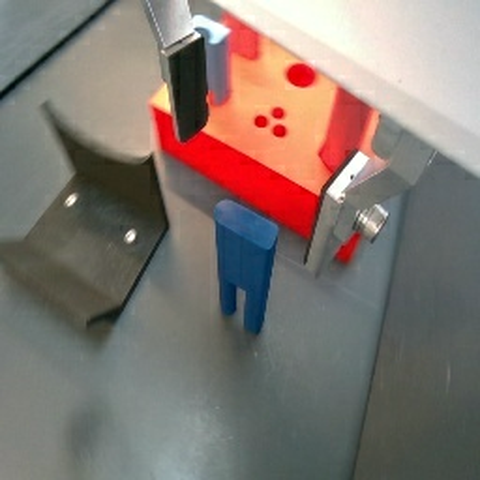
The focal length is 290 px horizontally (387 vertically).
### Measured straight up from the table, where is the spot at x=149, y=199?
The spot at x=149, y=199 is 0.032 m above the table.

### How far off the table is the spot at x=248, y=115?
Measured up from the table, the spot at x=248, y=115 is at 0.050 m.

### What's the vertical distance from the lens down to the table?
The lens's height over the table is 0.240 m.

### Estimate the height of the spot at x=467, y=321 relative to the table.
Relative to the table, the height of the spot at x=467, y=321 is 0.052 m.

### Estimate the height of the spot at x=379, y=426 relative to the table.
The spot at x=379, y=426 is 0.017 m above the table.

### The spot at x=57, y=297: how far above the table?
The spot at x=57, y=297 is 0.037 m above the table.

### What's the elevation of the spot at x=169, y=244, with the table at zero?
Measured up from the table, the spot at x=169, y=244 is at 0.000 m.

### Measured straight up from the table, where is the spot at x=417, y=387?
The spot at x=417, y=387 is 0.033 m above the table.

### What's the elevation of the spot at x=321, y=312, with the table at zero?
Relative to the table, the height of the spot at x=321, y=312 is 0.000 m.

